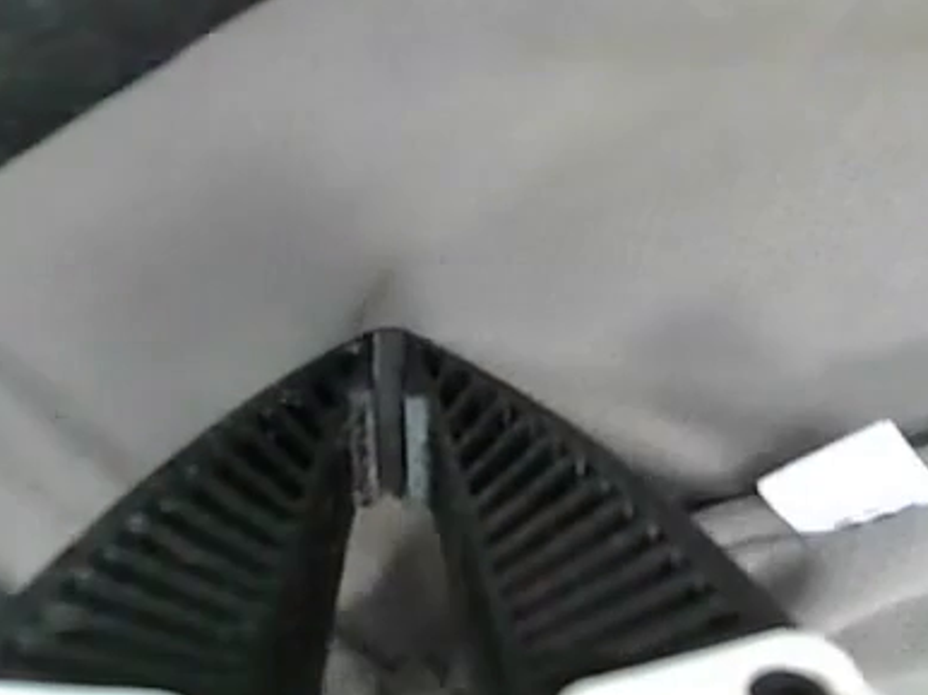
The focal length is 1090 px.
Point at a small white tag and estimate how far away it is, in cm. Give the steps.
Pixel: (866, 477)
Edges: (772, 508), (920, 458)
Span in the image = sqrt((920 - 772)^2 + (508 - 458)^2) = 156 px
True span: about 2.2 cm
Distance = focal length * true span / span in the image = 1090 * 2.2 / 156 = 15.4 cm
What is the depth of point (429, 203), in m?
0.142
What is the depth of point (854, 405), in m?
0.155
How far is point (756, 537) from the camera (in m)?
0.158
